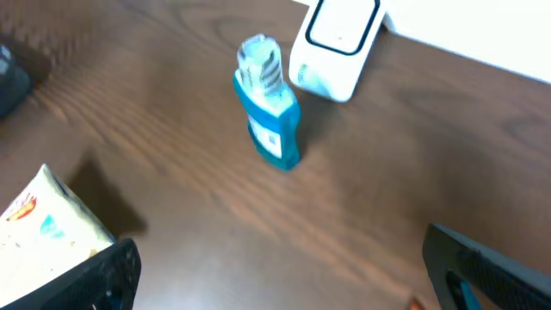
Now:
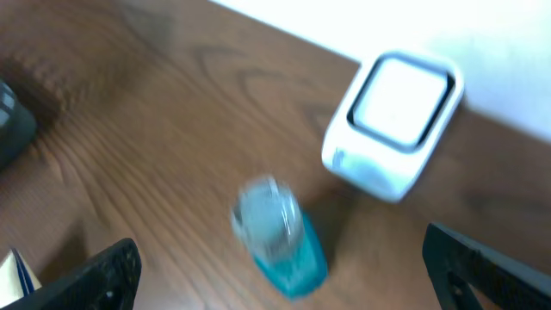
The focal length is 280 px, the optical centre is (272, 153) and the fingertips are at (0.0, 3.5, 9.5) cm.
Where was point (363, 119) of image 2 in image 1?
[317, 37]
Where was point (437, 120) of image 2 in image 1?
[370, 31]
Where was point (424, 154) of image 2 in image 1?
[363, 57]
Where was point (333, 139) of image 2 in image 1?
[297, 57]
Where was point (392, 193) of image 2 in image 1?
[343, 93]
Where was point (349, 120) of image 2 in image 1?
[307, 38]
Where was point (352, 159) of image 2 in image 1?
[312, 71]
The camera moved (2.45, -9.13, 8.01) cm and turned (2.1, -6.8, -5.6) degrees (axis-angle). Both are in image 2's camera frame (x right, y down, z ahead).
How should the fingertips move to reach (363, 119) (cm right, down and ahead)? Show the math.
In image 1: (317, 37)
Lens distortion: small
With the camera's turn undone = (317, 37) rotated by (-2.1, 6.8, 5.6) degrees = (362, 52)
Parallax in y = 52 - 119 = -67 px
Pixels from centre = 52 - 153 = -101 px
Depth = (focal length · move down - pixels from centre · move ahead) / parallax = (280 · (-9.13) - (-101) · 8.01) / (-67) = (-2556.4 - (-809.01)) / (-67) = -1747.39 / (-67) = 26.1 cm
Right of the camera = (x - centre x) · depth / focal length = (363 - 272) · 26.1 / 280 = 8.5 cm
Down from the camera = (y - centre y) · depth / focal length = (119 - 153) · 26.1 / 280 = -3.2 cm
Offset = (right, down, depth) - fingertips = (8.5, -3.2, 26.1) - (0.0, 3.5, 9.5) = (8.5, -6.7, 16.6) cm
If I closed now, would that point be between the fingertips? no
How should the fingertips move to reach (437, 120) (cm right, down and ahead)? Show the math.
In image 1: (370, 31)
Lens distortion: small
With the camera's turn undone = (370, 31) rotated by (-2.1, 6.8, 5.6) degrees = (419, 49)
Parallax in y = 49 - 120 = -71 px
Pixels from centre = 49 - 153 = -104 px
Depth = (focal length · move down - pixels from centre · move ahead) / parallax = (280 · (-9.13) - (-104) · 8.01) / (-71) = (-2556.4 - (-833.04)) / (-71) = -1723.36 / (-71) = 24.3 cm
Right of the camera = (x - centre x) · depth / focal length = (437 - 272) · 24.3 / 280 = 14.3 cm
Down from the camera = (y - centre y) · depth / focal length = (120 - 153) · 24.3 / 280 = -2.9 cm
Offset = (right, down, depth) - fingertips = (14.3, -2.9, 24.3) - (0.0, 3.5, 9.5) = (14.3, -6.4, 14.8) cm
If I closed now, would that point be between the fingertips? no
